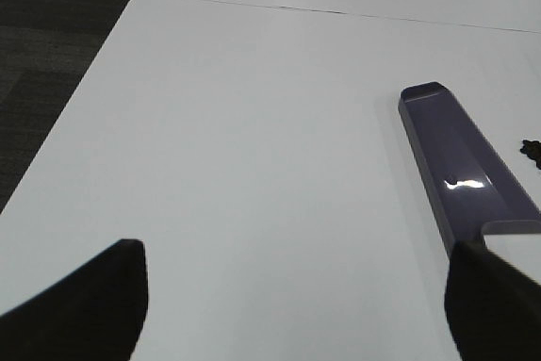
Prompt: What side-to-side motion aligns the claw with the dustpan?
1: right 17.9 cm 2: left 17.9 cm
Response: 1

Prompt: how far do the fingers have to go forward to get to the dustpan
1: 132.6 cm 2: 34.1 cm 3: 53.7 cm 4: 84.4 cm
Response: 2

